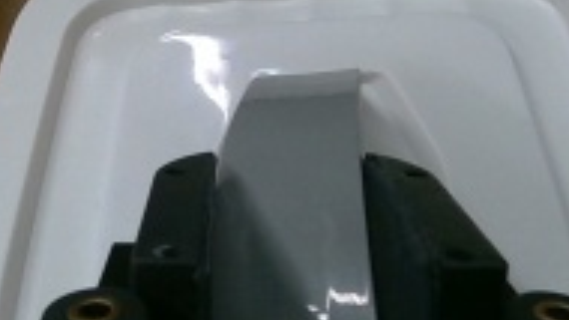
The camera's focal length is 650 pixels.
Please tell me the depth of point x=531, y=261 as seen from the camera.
Approx. 13.9 cm
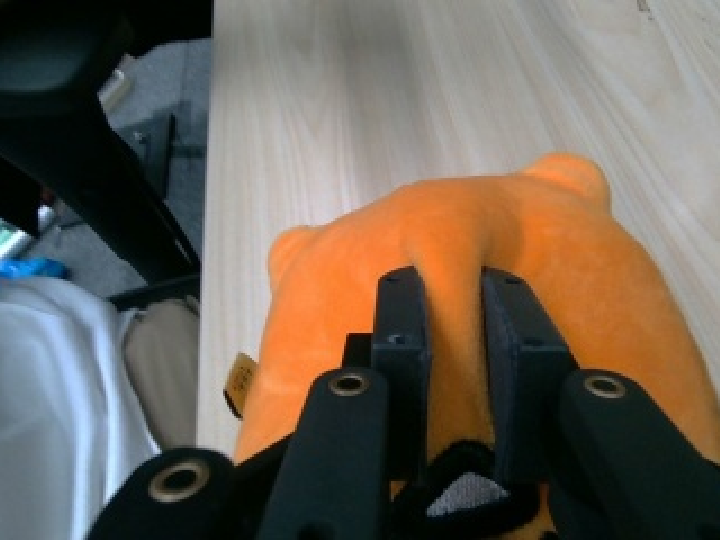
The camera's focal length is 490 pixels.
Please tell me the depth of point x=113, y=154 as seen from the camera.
Approx. 39.2 cm
